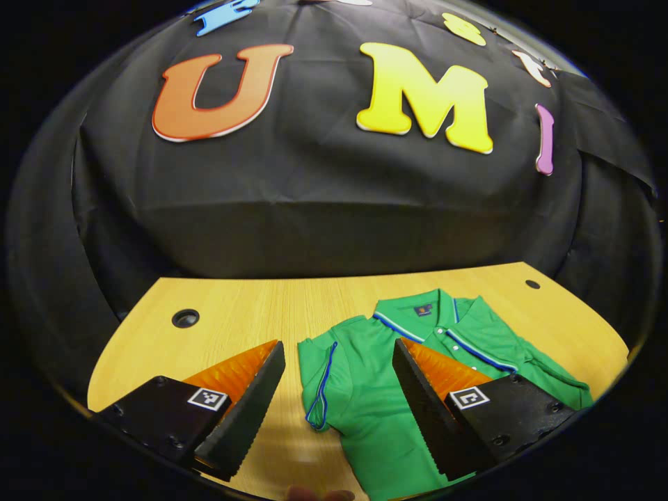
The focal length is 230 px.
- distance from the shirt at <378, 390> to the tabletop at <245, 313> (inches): 9.9
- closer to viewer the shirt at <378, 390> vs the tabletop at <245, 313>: shirt
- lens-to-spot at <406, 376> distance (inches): 4.1
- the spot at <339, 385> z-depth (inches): 8.4
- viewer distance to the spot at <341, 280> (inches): 18.1
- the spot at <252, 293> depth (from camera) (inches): 15.8
